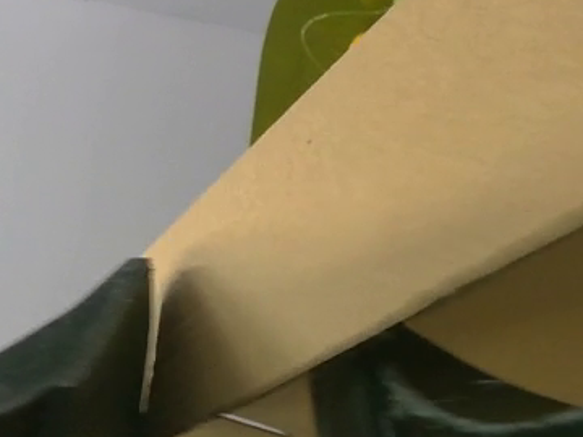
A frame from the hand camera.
### 2000 millimeters — is the spot at pixel x=91, y=182 closer than that to the camera? True or false?
True.

### What's the straight distance from the spot at pixel x=438, y=266 over to the spot at pixel x=305, y=361?
27 millimeters.

### Is it more than 50 millimeters from the camera to the spot at pixel x=305, y=361? True or false?
True.

### Need depth of the spot at pixel x=428, y=88 from the camera.
92 millimeters.

### How far from the camera would you say the spot at pixel x=504, y=52 is?
83 millimeters.

### Quick one: depth of the spot at pixel x=438, y=266?
84 millimeters.

### Camera-to-spot at pixel x=295, y=178 range?
111 millimeters.

### what is distance of the spot at pixel x=410, y=67 to the camera
96 millimeters.

